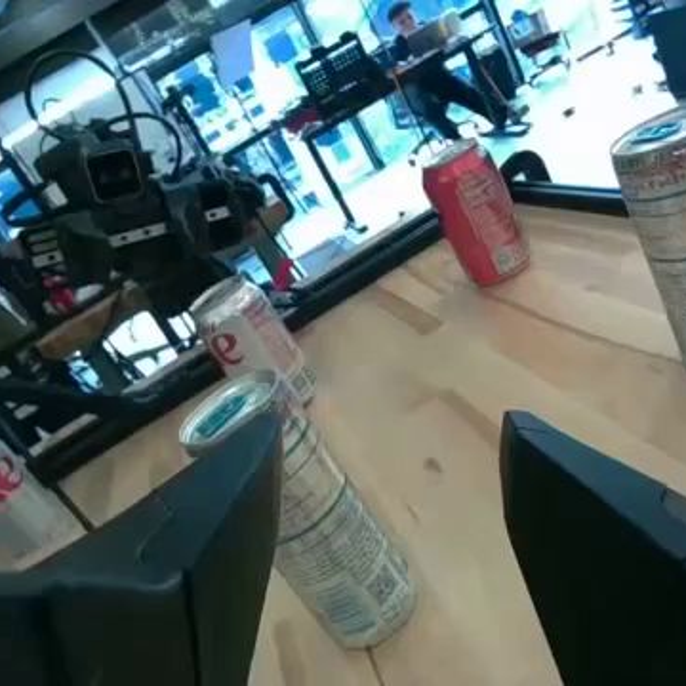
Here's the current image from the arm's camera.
For the red can near (464, 181), the width is 2.5 inches.
The physical length of the red can near (464, 181) comes to roughly 5.0 inches.
The z-distance from the camera to the red can near (464, 181) is 21.0 inches.
The real-world distance between the Diet Coke can near (14, 515) and the canned beverage near (679, 168) is approximately 20.7 inches.
